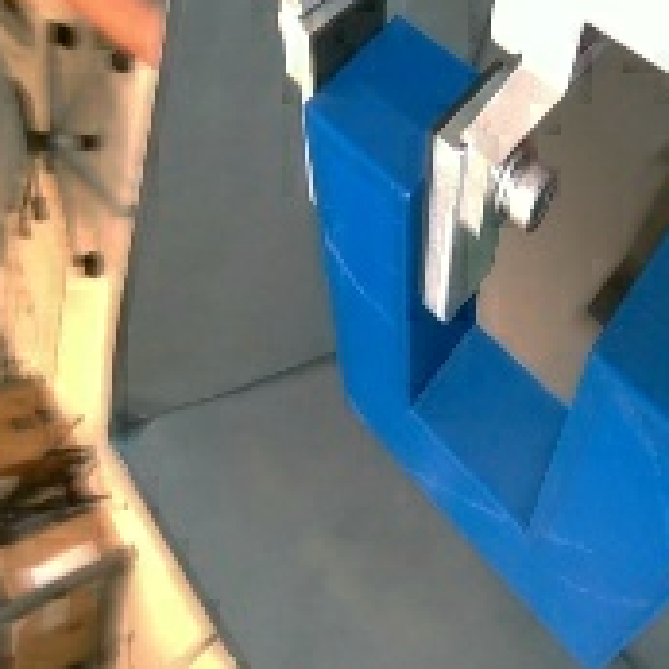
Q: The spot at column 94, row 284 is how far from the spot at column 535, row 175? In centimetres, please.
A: Approximately 242.7 centimetres.
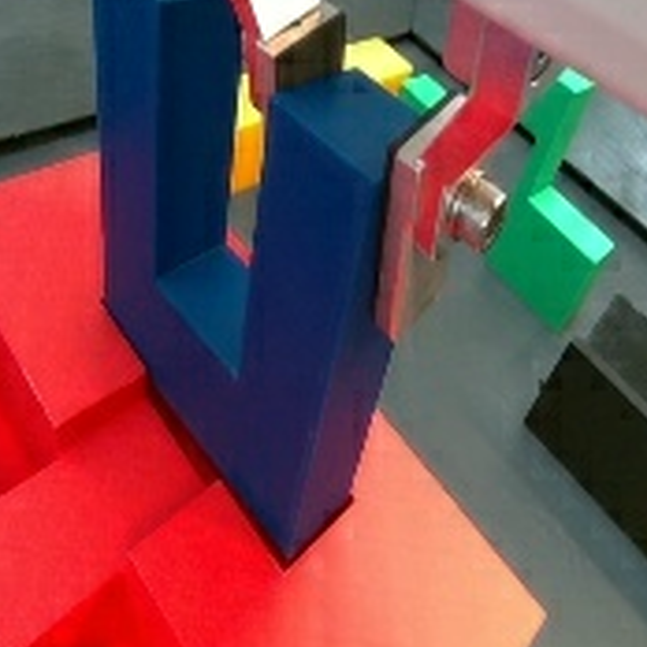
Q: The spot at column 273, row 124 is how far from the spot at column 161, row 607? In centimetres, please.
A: Approximately 10.2 centimetres.
